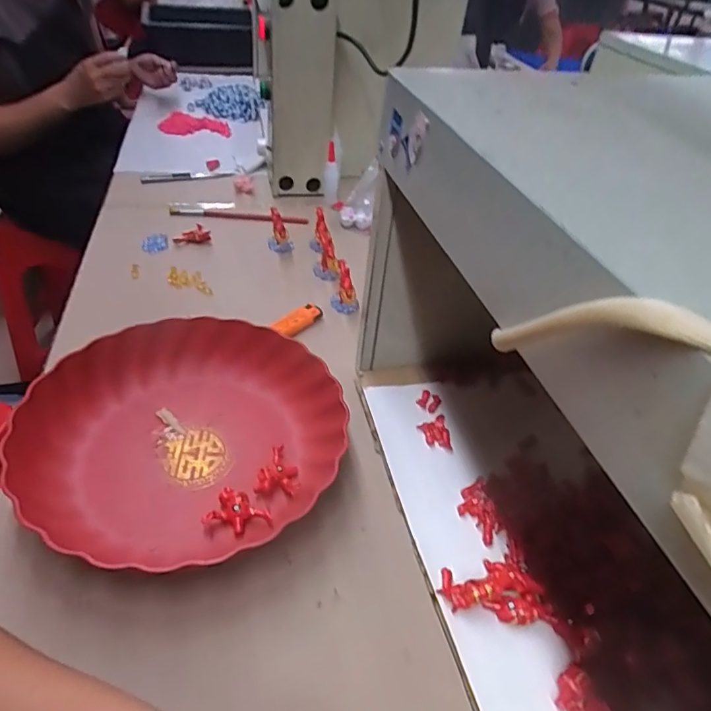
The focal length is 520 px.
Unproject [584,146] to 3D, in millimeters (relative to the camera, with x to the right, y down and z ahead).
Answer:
(185, -170, 420)

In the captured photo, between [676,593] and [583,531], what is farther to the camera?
[583,531]

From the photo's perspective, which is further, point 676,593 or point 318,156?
point 318,156

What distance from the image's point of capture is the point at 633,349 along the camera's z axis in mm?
161

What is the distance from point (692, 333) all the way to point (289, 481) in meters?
0.327

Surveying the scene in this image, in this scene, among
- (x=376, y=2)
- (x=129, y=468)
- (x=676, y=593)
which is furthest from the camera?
(x=376, y=2)

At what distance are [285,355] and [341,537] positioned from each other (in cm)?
18.3

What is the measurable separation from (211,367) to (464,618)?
310 mm

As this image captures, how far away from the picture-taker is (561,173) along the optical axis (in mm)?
438

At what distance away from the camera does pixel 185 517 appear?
385 mm

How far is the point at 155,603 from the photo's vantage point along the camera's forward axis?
34.6 centimetres

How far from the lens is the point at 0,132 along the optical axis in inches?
47.42

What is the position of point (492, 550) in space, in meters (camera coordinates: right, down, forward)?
(0.098, 0.140, 0.371)

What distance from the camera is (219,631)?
1.120 feet

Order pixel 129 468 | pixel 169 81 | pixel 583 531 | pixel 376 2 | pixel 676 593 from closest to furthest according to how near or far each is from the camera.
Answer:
pixel 676 593
pixel 583 531
pixel 129 468
pixel 376 2
pixel 169 81

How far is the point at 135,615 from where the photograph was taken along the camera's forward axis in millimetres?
342

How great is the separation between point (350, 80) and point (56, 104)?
80.1cm

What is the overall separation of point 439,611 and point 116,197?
0.855 meters

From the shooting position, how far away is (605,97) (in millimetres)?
388

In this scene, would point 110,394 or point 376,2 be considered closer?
point 110,394

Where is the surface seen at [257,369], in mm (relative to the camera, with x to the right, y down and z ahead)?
(-93, 14, 493)

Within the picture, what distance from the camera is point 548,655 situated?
323mm

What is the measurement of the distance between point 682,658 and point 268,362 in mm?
378
